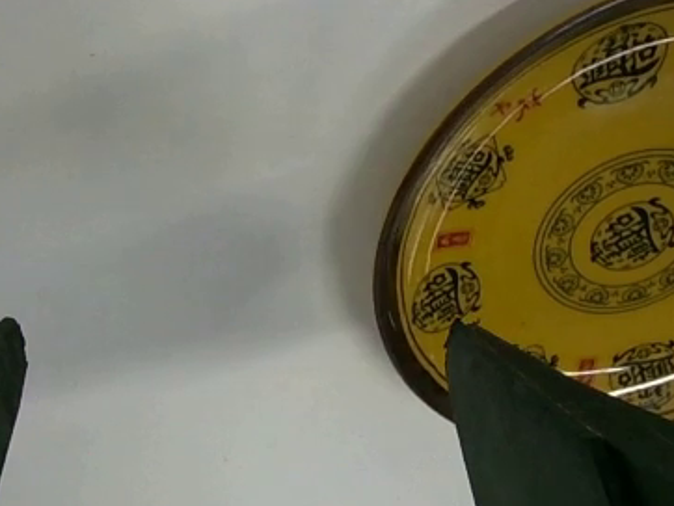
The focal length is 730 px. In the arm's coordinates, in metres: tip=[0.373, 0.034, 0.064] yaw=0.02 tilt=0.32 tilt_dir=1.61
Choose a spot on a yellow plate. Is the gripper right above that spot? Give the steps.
Yellow plate: pixel (628, 205)
Where the gripper would land: (240, 209)
Error right in the image ~ 0.105 m
Error up in the image ~ -0.001 m
Image right, in the arm's axes = (cos(yaw), sin(yaw)) = (cos(0.02), sin(0.02)) = (1.000, 0.020)
Image up, in the arm's axes = (-sin(yaw), cos(yaw)) = (-0.020, 1.000)
Move = error right * image right + error up * image up = 0.105 * (1.000, 0.020) + (-0.001) * (-0.020, 1.000) = (0.105, 0.001) m
Target = tip + move = (0.373, 0.034) + (0.105, 0.001) = (0.478, 0.035) m
Distance to move = sqrt(0.105**2 + 0.001**2) = 0.105 m
Lined up (within 0.02 m)? 0.105 >= 0.02, so no
